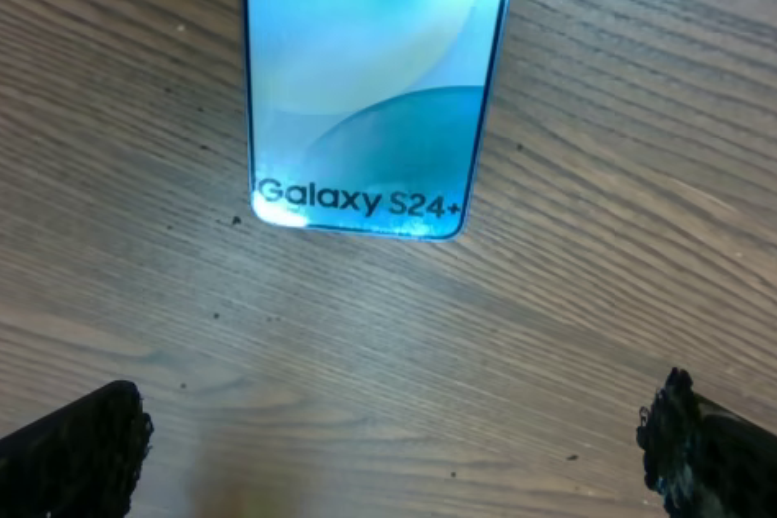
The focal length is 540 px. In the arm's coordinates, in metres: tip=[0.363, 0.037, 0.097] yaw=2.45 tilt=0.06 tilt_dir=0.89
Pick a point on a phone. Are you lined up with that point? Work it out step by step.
Phone: at (377, 0)
Where the gripper would land: (404, 182)
Error right in the image ≈ -0.008 m
Error up in the image ≈ 0.057 m
Image right, in the arm's axes = (cos(yaw), sin(yaw)) = (cos(2.45), sin(2.45)) = (-0.770, 0.638)
Image up, in the arm's axes = (-sin(yaw), cos(yaw)) = (-0.638, -0.770)
Move = error right × image right + error up × image up = -0.008 × (-0.770, 0.638) + 0.057 × (-0.638, -0.770) = (-0.030, -0.049) m
Goal = tip + move = (0.363, 0.037) + (-0.030, -0.049) = (0.333, -0.012) m
Distance to move = √((-0.030)² + (-0.049)²) = 0.057 m
Lined up (within 0.02 m)? 0.057 ≥ 0.02, so no
